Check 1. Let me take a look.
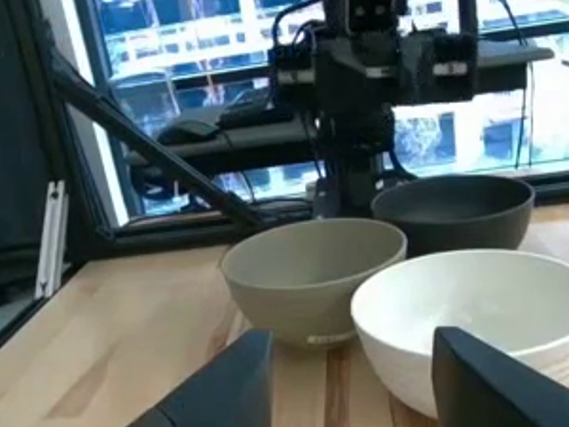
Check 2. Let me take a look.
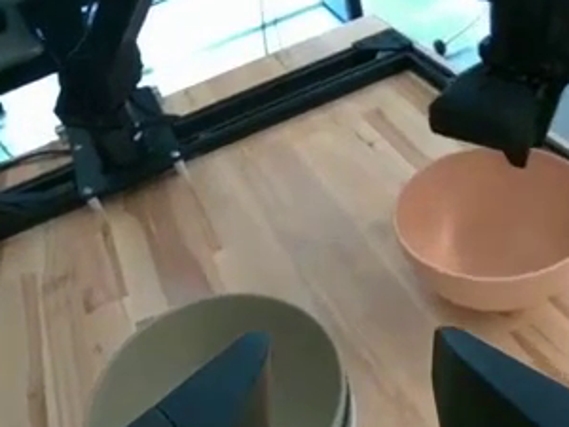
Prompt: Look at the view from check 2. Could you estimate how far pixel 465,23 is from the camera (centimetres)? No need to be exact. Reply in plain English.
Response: Pixel 465,23 sits about 271 centimetres away.

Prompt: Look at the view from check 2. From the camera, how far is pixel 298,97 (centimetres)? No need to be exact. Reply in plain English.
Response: It's 78 centimetres away.

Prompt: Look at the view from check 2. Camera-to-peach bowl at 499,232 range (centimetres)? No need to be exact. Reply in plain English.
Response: That's 52 centimetres.

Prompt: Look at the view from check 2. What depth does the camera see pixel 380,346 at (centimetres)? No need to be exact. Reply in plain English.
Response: 48 centimetres from the camera.

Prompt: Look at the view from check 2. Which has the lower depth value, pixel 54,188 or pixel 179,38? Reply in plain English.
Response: The nearer one is pixel 54,188.

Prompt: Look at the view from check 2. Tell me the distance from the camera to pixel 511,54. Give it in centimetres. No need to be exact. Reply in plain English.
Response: It's 41 centimetres away.

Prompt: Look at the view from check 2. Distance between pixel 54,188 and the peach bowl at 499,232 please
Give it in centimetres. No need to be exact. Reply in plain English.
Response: roughly 52 centimetres

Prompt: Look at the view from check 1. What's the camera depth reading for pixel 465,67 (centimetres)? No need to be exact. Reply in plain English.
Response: The camera is 57 centimetres from pixel 465,67.

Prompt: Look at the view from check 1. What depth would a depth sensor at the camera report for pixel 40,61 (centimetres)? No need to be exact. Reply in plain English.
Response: That's 76 centimetres.

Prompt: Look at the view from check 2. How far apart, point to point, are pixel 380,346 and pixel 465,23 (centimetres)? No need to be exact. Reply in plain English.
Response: ~252 centimetres

